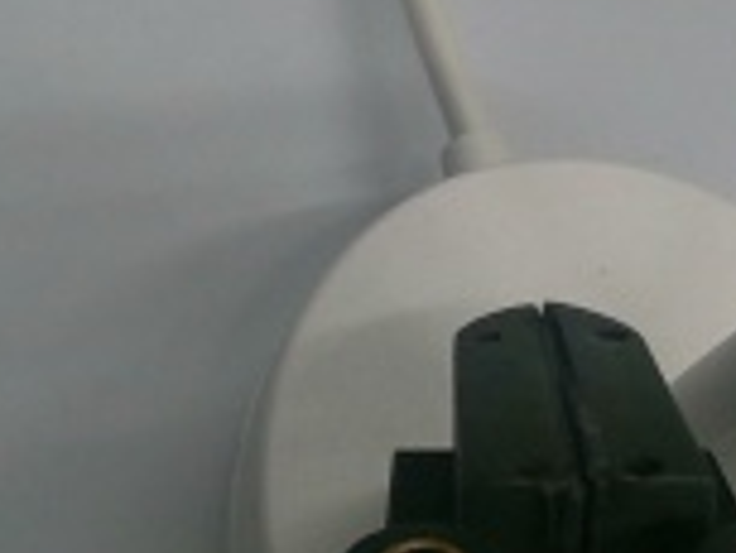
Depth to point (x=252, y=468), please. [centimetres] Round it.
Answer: I'd estimate 12 cm.
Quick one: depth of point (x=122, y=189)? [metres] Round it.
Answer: Approximately 0.16 m.
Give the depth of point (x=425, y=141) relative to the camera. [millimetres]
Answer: Its depth is about 183 mm.
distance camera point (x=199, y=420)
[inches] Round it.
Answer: About 6 in.
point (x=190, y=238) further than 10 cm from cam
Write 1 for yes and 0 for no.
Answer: 1
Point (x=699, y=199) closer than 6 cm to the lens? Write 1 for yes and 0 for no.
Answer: 0
